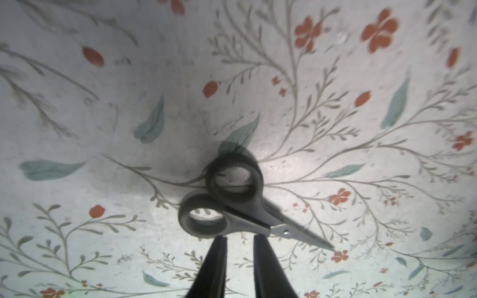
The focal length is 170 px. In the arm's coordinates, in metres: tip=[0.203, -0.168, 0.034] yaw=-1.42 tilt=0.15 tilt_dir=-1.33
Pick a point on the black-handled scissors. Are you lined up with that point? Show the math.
Black-handled scissors: pixel (249, 214)
Spot straight below the gripper: (234, 215)
Error right in the image ≈ 0.011 m
Error up in the image ≈ -0.003 m
Image right, in the arm's axes = (cos(yaw), sin(yaw)) = (cos(-1.42), sin(-1.42)) = (0.150, -0.989)
Image up, in the arm's axes = (-sin(yaw), cos(yaw)) = (0.989, 0.150)
Move = error right × image right + error up × image up = 0.011 × (0.150, -0.989) + (-0.003) × (0.989, 0.150) = (-0.001, -0.011) m
Target = tip + move = (0.203, -0.168) + (-0.001, -0.011) = (0.202, -0.179) m
Length of the move = √((-0.001)² + (-0.011)²) = 0.011 m
Lined up (within 0.02 m)? 0.011 < 0.02, so yes
